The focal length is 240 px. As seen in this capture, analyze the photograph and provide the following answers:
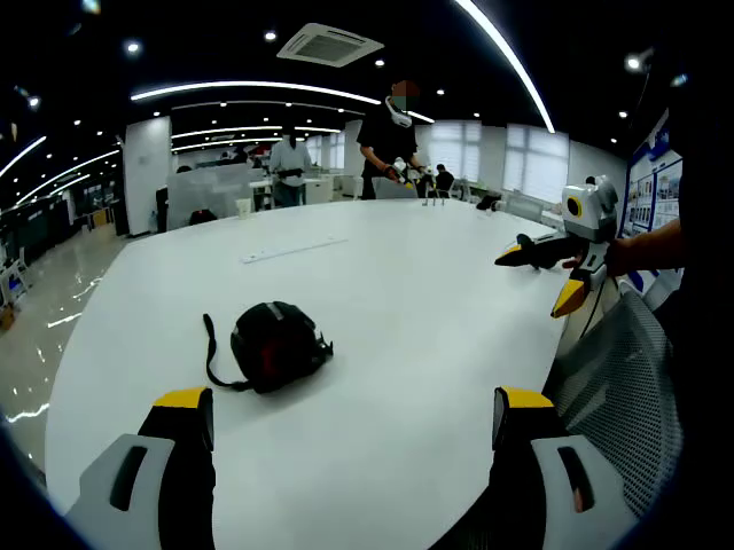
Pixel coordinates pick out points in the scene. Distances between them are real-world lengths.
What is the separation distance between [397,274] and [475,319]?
20.0cm

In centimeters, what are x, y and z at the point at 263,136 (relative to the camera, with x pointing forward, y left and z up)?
(526.7, 261.4, 378.9)

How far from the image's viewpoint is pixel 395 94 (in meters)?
1.315

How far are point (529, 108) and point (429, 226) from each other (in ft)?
16.825

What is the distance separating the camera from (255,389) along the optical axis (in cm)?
21.5

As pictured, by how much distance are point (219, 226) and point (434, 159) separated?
6.644 metres

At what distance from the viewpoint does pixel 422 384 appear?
252 millimetres

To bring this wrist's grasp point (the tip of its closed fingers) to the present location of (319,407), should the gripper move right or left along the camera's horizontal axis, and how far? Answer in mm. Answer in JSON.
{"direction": "left", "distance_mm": 47}

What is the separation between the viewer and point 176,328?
29.8 centimetres

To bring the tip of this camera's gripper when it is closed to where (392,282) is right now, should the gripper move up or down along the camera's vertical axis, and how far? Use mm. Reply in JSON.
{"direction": "up", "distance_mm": 53}

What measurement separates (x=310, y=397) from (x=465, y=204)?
6.506ft

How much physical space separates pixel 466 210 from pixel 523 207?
3.971ft

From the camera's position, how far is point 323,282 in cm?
46.6

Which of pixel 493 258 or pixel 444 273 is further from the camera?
pixel 493 258

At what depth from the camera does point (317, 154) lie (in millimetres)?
5738

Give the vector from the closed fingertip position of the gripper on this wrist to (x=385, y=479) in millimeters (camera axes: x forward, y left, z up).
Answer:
(38, -17, -111)

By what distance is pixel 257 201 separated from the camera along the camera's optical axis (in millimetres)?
3125

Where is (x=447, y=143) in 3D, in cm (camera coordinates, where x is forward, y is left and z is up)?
(560.8, -235.4, 371.8)

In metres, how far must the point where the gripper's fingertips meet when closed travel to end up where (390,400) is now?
0.139

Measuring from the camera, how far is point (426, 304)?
408 mm

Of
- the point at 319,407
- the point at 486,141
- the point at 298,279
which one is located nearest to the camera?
the point at 319,407

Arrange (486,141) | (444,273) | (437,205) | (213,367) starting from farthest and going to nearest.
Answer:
1. (486,141)
2. (437,205)
3. (444,273)
4. (213,367)

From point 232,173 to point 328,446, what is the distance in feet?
4.118

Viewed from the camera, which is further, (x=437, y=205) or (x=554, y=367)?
(x=437, y=205)

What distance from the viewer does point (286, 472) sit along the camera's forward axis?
152 mm

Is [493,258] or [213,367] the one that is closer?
[213,367]

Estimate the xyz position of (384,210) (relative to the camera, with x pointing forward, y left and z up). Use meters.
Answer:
(1.226, -0.119, 0.360)
